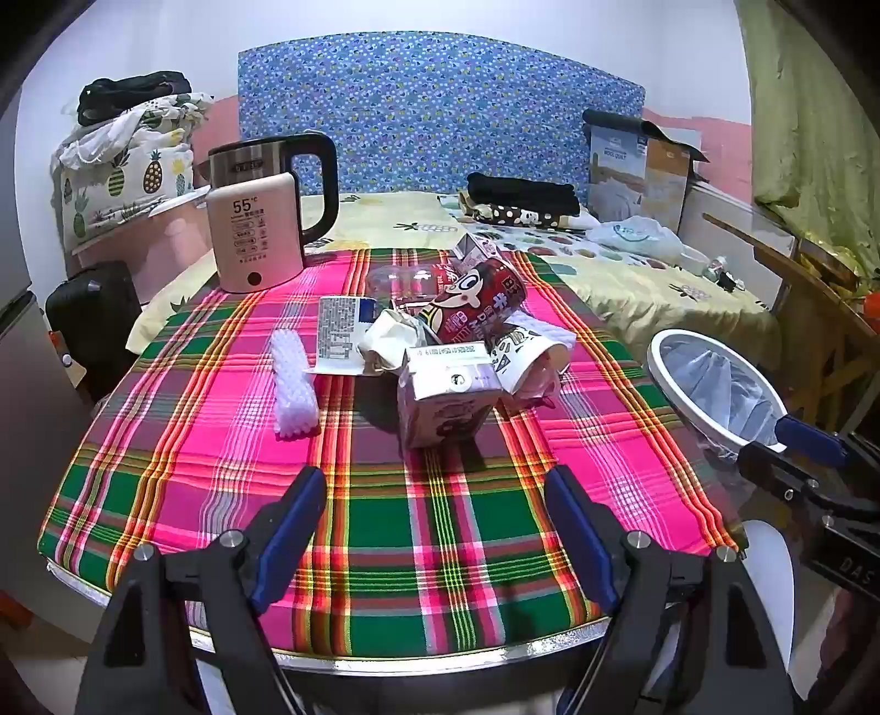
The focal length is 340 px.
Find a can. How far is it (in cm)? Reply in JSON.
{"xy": [472, 306], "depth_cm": 24.8}
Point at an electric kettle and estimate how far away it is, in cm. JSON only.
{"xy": [254, 219], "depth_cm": 36.0}
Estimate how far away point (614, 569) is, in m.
0.062
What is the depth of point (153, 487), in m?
0.173
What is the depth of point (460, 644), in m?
0.128
